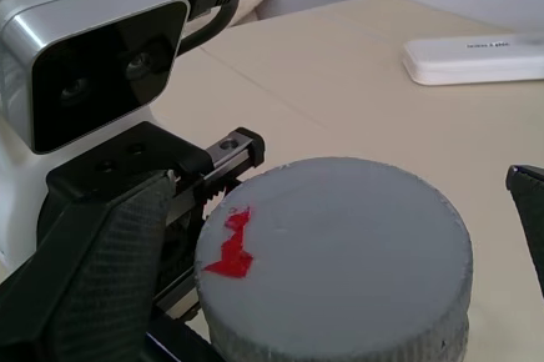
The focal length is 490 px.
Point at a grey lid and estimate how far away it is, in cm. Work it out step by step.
Pixel: (351, 297)
Edge pixels: (197, 275), (471, 275)
Size in pixels = 471 - 197 = 274 px
Physical size ≈ 4.8 cm
Distance = focal length × physical size / size in pixels = 490 × 4.8 / 274 = 8.6 cm
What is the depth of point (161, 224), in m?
0.088
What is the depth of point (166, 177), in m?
0.089
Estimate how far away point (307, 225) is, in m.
0.092
